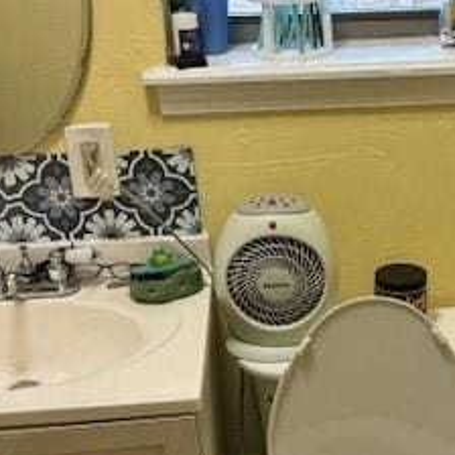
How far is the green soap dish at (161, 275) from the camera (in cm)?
171.9
